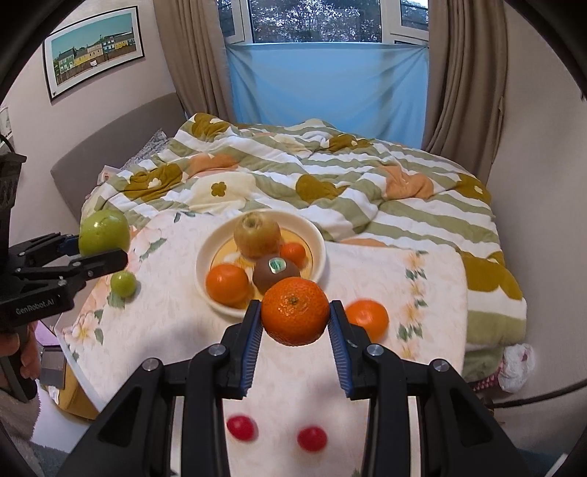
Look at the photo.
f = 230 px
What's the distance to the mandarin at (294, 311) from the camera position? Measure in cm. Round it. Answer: The mandarin at (294, 311) sits about 10cm away.
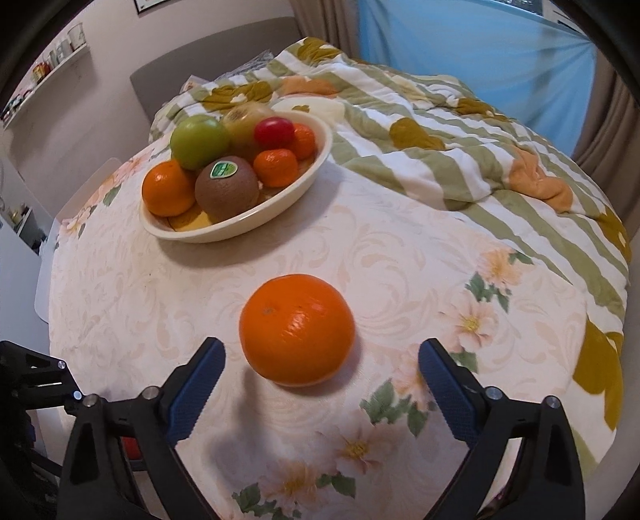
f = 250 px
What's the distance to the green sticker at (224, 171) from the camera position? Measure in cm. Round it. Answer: The green sticker at (224, 171) sits about 16cm away.
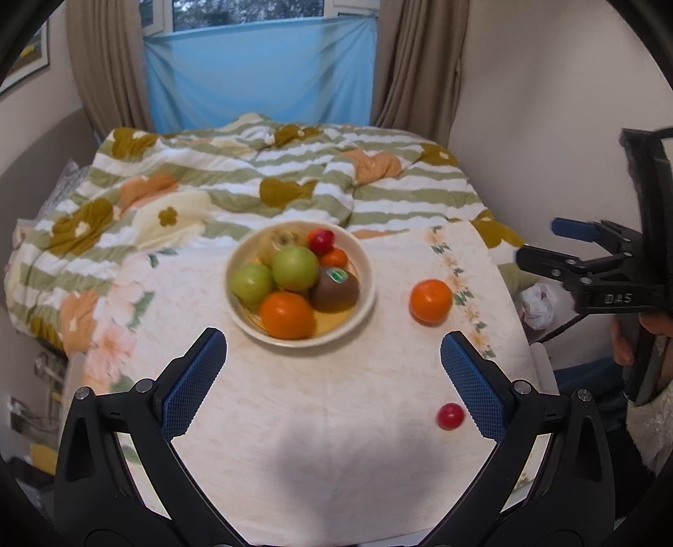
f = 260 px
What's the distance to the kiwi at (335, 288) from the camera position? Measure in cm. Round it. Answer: The kiwi at (335, 288) sits about 30cm away.
